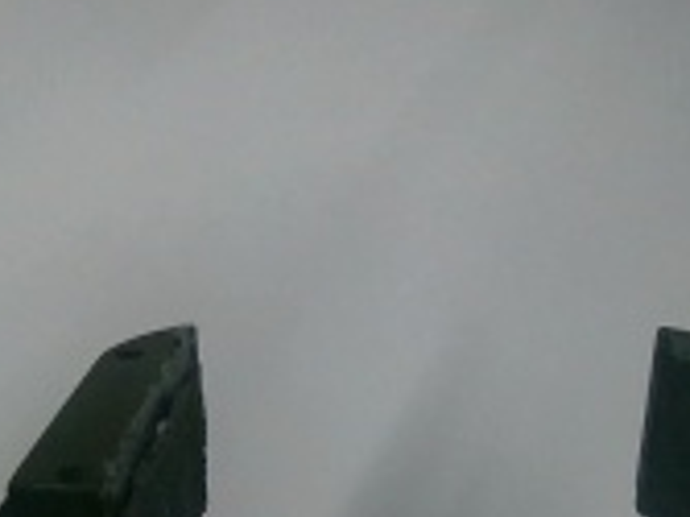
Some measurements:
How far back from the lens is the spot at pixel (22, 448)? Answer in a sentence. From the look of it, the spot at pixel (22, 448) is 177 mm from the camera.
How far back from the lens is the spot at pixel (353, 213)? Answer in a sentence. From the look of it, the spot at pixel (353, 213) is 219 mm from the camera.
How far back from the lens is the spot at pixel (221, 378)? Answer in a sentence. From the look of it, the spot at pixel (221, 378) is 189 mm from the camera.
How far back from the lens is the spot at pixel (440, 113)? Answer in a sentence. From the look of it, the spot at pixel (440, 113) is 240 mm from the camera.
